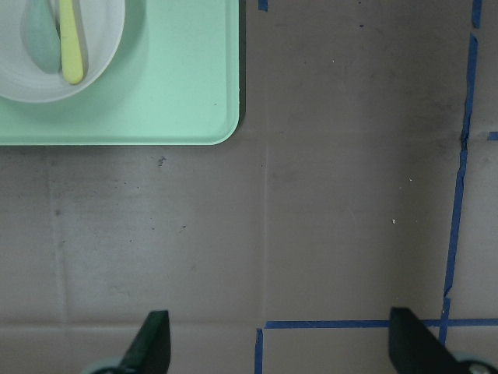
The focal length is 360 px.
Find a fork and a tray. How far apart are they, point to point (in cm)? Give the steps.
Fork: pixel (70, 44), depth ~ 38.3 cm
Tray: pixel (156, 108), depth ~ 40.9 cm
Difference in the image plane ~ 10.6 cm
Depth difference = 40.9 - 38.3 = 2.6 cm
Distance = sqrt(difference in the image plane**2 + depth difference**2) = sqrt(10.6**2 + 2.6**2) = 10.9 cm
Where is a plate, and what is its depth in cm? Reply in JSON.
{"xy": [97, 58], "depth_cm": 39.7}
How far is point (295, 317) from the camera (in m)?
0.457
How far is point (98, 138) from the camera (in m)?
0.413
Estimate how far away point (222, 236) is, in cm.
43.7
